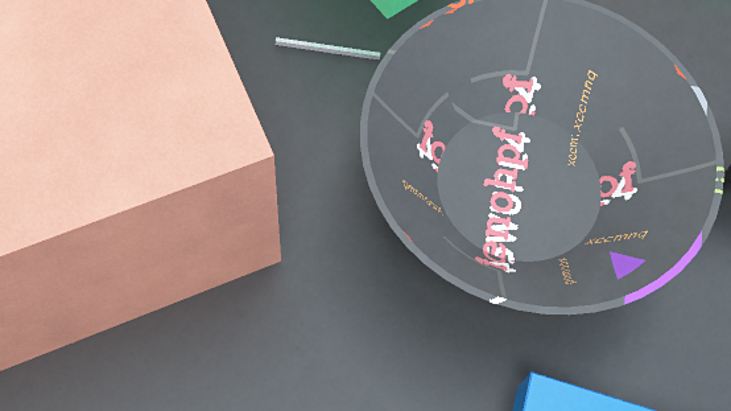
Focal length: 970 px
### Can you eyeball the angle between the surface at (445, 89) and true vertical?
38°

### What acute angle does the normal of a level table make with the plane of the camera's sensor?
67°

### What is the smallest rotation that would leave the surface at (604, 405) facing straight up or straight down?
0°

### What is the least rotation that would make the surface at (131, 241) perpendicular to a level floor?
0°

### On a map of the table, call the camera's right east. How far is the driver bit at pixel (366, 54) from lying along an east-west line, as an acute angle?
8°

